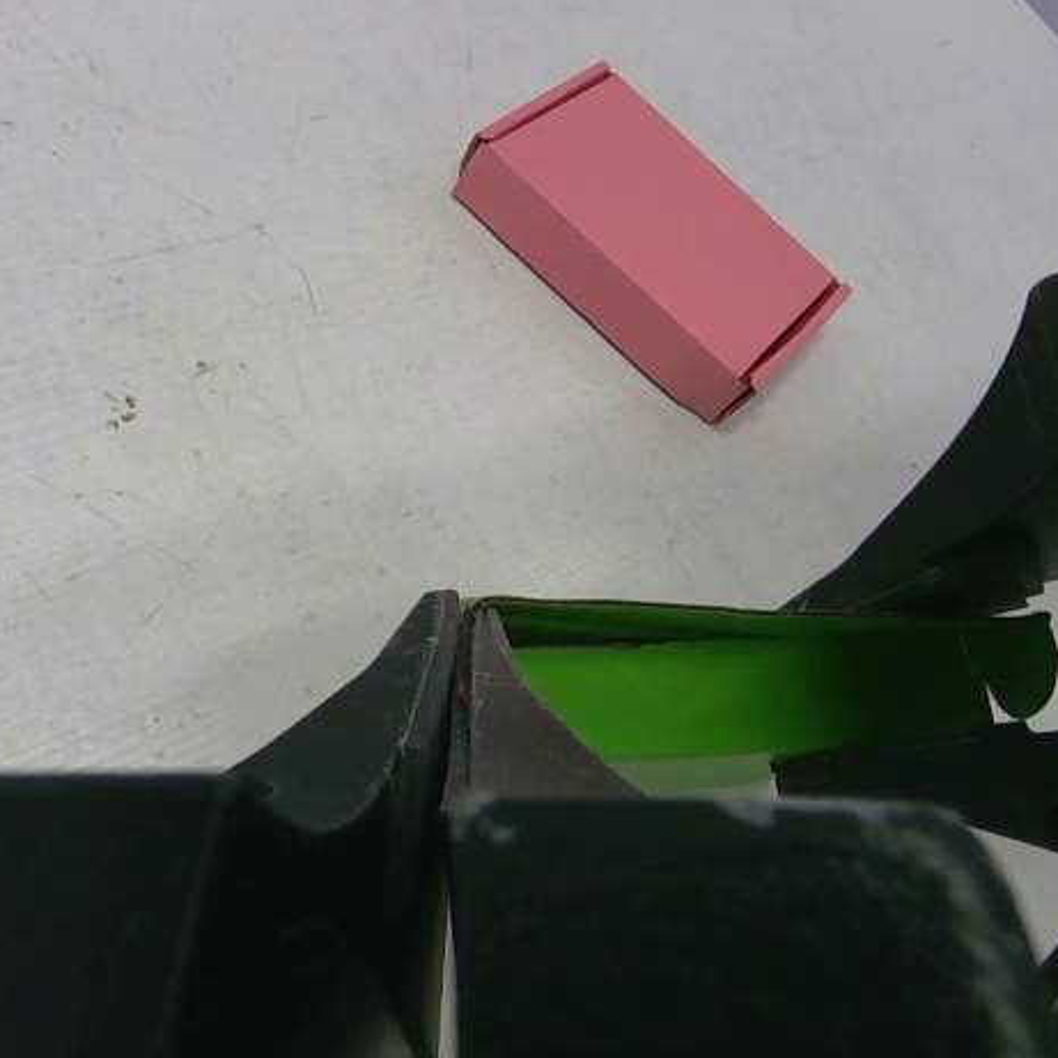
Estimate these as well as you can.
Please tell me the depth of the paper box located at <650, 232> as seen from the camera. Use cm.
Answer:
31.4 cm
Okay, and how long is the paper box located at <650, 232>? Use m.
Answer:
0.129 m
